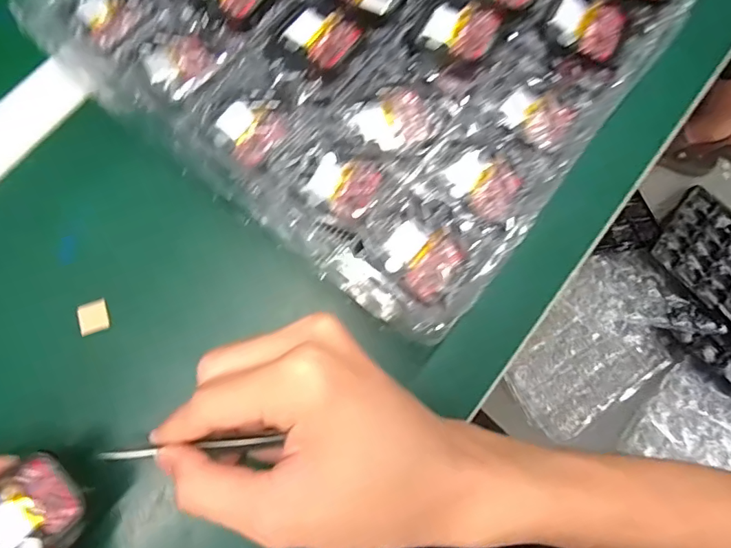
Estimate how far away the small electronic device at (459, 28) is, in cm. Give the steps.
Edges: (427, 16), (495, 40)
Actual span: about 3.8 cm
Span in pixels = sqrt((495 - 427)^2 + (40 - 16)^2) = 72 px
Focal length: about 470 px
Distance from the camera = focal length * actual span / span in pixels = 470 * 3.8 / 72 = 24.8 cm
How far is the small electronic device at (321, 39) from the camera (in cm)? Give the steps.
Edges: (297, 15), (349, 55)
Actual span: about 3.4 cm
Span in pixels = sqrt((349 - 297)^2 + (55 - 15)^2) = 66 px
Distance from the camera = focal length * actual span / span in pixels = 470 * 3.4 / 66 = 24.2 cm
